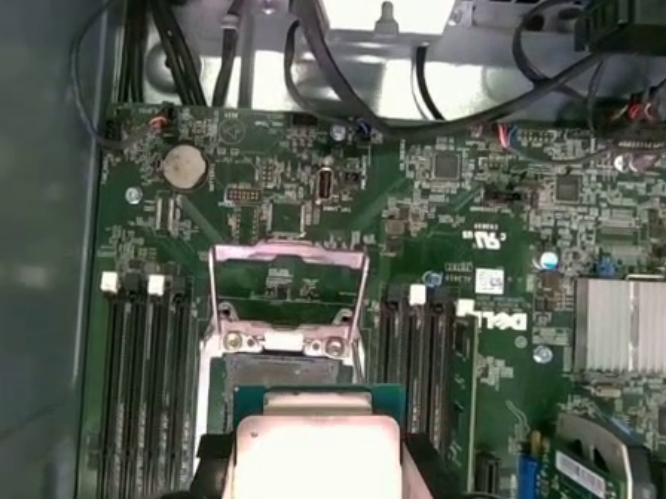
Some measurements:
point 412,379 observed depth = 27.5 cm
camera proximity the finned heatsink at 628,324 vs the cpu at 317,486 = The cpu
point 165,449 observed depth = 26.7 cm
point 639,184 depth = 29.0 cm
